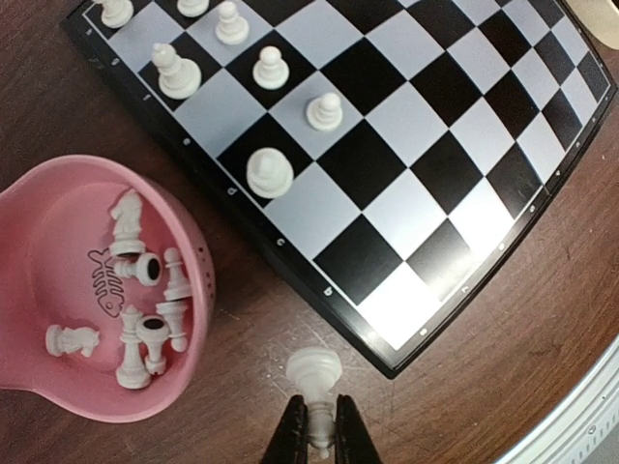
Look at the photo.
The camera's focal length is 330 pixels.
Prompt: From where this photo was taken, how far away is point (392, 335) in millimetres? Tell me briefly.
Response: The z-distance from the camera to point (392, 335) is 155 mm.

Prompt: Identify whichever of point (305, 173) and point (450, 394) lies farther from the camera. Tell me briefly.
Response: Seen from the camera, of point (305, 173) and point (450, 394) the further one is point (450, 394).

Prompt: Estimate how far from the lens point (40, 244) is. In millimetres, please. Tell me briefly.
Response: Point (40, 244) is at a depth of 135 mm.

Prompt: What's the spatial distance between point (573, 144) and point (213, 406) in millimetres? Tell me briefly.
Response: The actual distance between point (573, 144) and point (213, 406) is close to 276 mm.

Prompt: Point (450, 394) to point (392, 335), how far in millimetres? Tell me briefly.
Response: The segment joining point (450, 394) and point (392, 335) has a length of 75 mm.

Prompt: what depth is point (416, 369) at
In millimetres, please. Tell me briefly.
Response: Point (416, 369) is at a depth of 177 mm.

